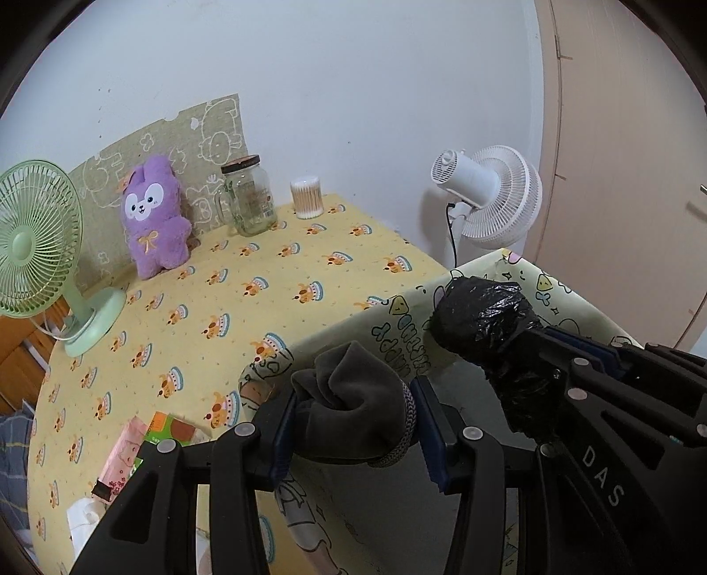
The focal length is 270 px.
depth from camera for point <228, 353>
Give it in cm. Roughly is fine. about 26 centimetres
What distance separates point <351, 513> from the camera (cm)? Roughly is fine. about 14 centimetres
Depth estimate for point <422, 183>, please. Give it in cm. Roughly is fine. about 69 centimetres
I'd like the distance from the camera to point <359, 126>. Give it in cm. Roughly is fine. about 52 centimetres
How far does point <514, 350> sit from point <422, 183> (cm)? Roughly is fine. about 69 centimetres
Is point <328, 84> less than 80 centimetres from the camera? yes
